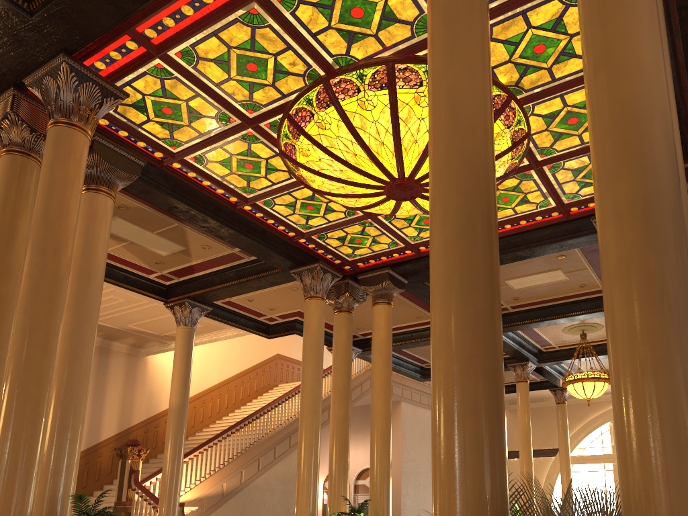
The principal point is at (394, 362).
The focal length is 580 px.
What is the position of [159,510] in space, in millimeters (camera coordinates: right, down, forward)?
(-4102, 2674, 10492)

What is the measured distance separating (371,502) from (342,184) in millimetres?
4893

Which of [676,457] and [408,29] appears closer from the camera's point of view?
[676,457]

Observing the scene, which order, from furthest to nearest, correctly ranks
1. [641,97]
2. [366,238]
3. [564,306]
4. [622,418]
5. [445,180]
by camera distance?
[564,306] → [366,238] → [445,180] → [641,97] → [622,418]

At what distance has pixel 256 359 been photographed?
2026cm

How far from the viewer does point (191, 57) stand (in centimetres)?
565

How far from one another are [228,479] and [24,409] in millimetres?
9175

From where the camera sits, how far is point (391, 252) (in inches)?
389

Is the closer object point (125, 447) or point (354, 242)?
point (354, 242)

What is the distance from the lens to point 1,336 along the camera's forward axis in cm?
537

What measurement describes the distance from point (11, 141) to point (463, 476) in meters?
5.82

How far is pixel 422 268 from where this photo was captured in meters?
10.1

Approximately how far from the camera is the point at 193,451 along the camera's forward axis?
12.7 metres

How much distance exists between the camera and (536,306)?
1266cm

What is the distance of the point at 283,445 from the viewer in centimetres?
1530

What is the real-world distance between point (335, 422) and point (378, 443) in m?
0.96

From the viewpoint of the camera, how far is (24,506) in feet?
15.0

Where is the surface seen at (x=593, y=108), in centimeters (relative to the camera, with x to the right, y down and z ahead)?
(91, -115, 265)

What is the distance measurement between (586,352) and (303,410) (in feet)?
31.0

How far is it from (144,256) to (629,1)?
9204 mm

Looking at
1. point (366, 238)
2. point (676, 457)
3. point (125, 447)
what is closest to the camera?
point (676, 457)

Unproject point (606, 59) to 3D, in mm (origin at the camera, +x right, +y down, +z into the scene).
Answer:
(948, -1353, 2611)

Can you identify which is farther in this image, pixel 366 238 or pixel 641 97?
pixel 366 238
